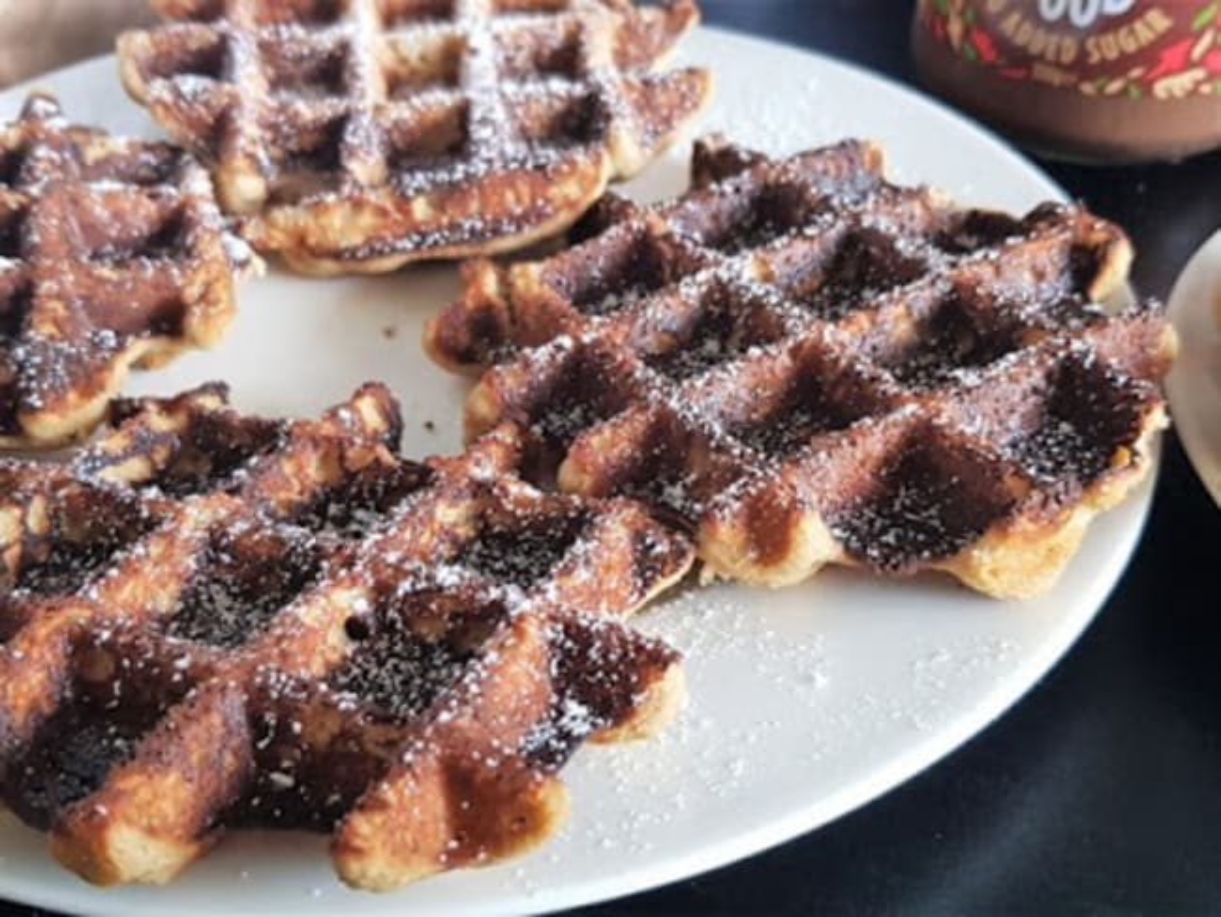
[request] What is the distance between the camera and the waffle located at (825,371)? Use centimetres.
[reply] Around 36.3 cm.
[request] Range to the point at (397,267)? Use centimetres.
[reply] Around 40.4 cm.
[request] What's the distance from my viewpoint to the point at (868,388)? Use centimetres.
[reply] Around 35.8 cm.
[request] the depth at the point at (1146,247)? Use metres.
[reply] Around 0.438 m.
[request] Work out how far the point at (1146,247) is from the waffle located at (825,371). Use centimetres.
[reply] Around 10.2 cm.
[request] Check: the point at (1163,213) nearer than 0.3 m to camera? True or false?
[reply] False.
